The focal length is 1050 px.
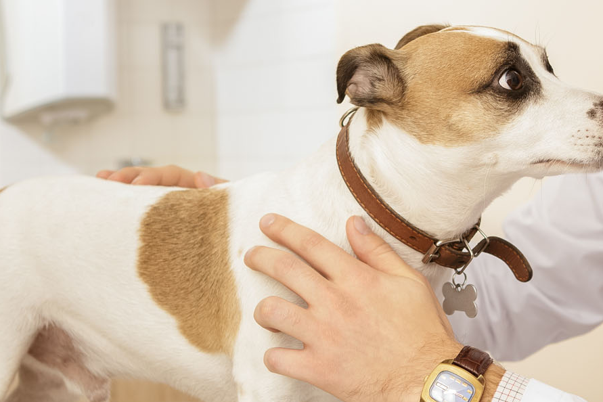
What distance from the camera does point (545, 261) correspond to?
5.10ft

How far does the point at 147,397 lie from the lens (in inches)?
117

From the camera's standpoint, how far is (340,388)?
40.1 inches

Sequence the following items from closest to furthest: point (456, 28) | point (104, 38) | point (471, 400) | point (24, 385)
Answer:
point (471, 400) → point (456, 28) → point (24, 385) → point (104, 38)

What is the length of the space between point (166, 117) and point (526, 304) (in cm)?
243

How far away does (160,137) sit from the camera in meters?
3.76

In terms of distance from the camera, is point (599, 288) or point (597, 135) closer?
point (597, 135)

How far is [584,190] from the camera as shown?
1560 millimetres

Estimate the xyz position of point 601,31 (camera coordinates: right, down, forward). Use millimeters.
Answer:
(829, -470, 2844)

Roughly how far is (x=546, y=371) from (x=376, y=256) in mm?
2049

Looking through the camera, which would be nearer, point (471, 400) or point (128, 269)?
point (471, 400)

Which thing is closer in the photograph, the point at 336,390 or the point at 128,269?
the point at 336,390

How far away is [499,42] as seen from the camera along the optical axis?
3.77ft

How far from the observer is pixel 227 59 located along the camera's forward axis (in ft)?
12.6

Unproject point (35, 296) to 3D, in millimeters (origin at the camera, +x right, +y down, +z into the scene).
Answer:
(-319, 115, 1305)

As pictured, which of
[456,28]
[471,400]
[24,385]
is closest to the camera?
[471,400]

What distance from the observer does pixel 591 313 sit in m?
1.60

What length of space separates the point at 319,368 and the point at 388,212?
19 cm

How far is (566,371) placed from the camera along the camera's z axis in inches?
116

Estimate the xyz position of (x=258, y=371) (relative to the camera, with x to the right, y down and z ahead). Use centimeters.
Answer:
(-4, 18, 111)

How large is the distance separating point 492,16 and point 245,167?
115cm

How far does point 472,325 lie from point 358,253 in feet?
1.47

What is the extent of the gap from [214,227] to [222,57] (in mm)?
2709
